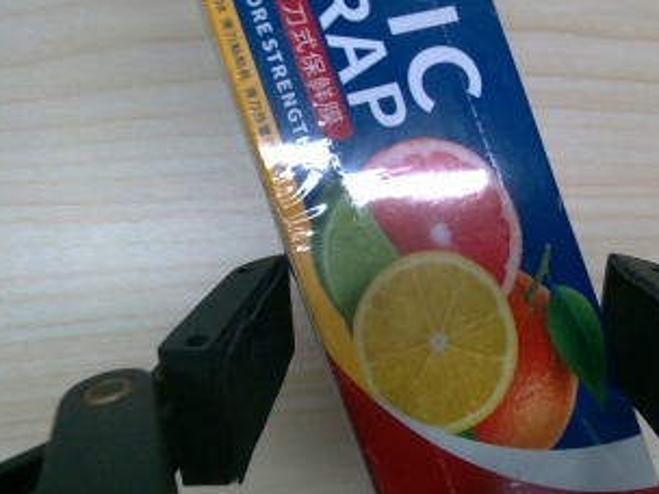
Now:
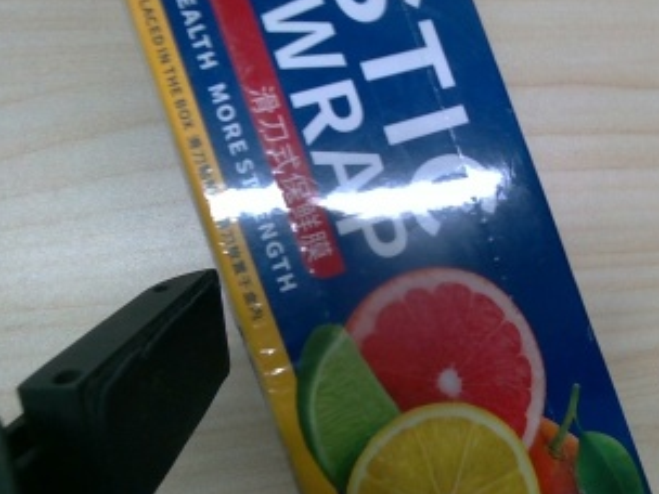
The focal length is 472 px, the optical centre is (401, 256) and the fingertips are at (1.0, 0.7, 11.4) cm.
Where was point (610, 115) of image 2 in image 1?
[580, 61]
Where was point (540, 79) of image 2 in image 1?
[521, 23]
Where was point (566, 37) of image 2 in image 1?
out of view
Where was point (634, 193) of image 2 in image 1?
[600, 133]
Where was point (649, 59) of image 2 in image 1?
[616, 12]
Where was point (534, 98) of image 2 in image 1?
[515, 41]
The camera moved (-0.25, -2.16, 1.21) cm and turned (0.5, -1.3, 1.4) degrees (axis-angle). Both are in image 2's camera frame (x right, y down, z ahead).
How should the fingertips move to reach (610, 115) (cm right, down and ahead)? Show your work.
In image 1: (580, 61)
Lens distortion: small
With the camera's turn undone = (580, 61) rotated by (-0.5, 1.3, -1.4) degrees = (587, 60)
Shift in y = 60 - 115 = -55 px
Pixels from centre = 60 - 256 = -196 px
Depth = (focal length * move down - pixels from centre * move ahead) / shift = (472 * (-2.16) - (-196) * 1.21) / (-55) = (-1019.52 - (-237.16)) / (-55) = -782.36 / (-55) = 14.2 cm
Right of the camera = (x - centre x) * depth / focal length = (610 - 401) * 14.2 / 472 = 6.3 cm
Down from the camera = (y - centre y) * depth / focal length = (115 - 256) * 14.2 / 472 = -4.2 cm
Offset = (right, down, depth) - fingertips = (6.3, -4.2, 14.2) - (1.0, 0.7, 11.4) = (5.3, -4.9, 2.8) cm
Between the fingers? no
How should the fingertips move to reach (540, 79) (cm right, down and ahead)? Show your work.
In image 1: (521, 23)
Lens distortion: small
With the camera's turn undone = (521, 23) rotated by (-0.5, 1.3, -1.4) degrees = (526, 24)
Shift in y = 24 - 79 = -55 px
Pixels from centre = 24 - 256 = -232 px
Depth = (focal length * move down - pixels from centre * move ahead) / shift = (472 * (-2.16) - (-232) * 1.21) / (-55) = (-1019.52 - (-280.72)) / (-55) = -738.8 / (-55) = 13.4 cm
Right of the camera = (x - centre x) * depth / focal length = (540 - 401) * 13.4 / 472 = 3.9 cm
Down from the camera = (y - centre y) * depth / focal length = (79 - 256) * 13.4 / 472 = -5.0 cm
Offset = (right, down, depth) - fingertips = (3.9, -5.0, 13.4) - (1.0, 0.7, 11.4) = (2.9, -5.7, 2.0) cm
Between the fingers? no
